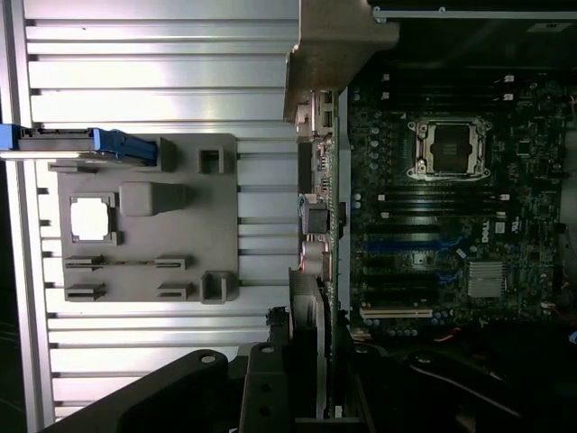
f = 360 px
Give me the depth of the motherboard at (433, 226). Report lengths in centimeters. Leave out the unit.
42.9
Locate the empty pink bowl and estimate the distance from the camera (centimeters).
no empty pink bowl in view
